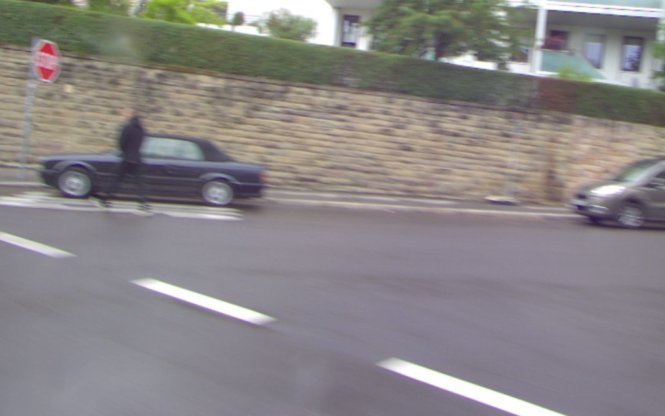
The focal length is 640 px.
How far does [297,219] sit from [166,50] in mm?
8076

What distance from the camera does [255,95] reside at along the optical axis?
18180 millimetres

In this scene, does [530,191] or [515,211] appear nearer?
[515,211]

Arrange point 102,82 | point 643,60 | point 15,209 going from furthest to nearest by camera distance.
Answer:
point 643,60 → point 102,82 → point 15,209

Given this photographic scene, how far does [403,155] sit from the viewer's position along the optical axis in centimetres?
1863

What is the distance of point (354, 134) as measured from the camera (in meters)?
18.5

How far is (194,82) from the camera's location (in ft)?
59.1

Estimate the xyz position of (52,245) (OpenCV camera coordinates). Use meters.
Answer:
(-3.18, 0.40, 8.07)

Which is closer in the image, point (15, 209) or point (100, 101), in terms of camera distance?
point (15, 209)

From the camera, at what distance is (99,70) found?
1774 cm

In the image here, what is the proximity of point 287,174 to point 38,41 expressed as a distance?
21.8ft

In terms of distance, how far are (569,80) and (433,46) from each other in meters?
5.21

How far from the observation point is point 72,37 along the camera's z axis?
1790cm

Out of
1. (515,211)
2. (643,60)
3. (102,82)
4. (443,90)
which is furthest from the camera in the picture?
(643,60)

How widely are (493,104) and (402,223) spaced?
26.3 ft

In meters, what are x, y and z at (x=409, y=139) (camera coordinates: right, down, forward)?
(2.28, -1.94, 18.64)

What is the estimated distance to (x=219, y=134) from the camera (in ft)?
59.3

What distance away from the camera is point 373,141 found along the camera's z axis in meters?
18.6

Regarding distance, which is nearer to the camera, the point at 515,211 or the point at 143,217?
the point at 143,217

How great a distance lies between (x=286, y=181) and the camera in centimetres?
1836

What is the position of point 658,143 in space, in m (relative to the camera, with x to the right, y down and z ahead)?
(10.63, -2.01, 19.49)

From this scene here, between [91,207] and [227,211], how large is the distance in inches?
94.5

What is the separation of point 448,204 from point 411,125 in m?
2.73
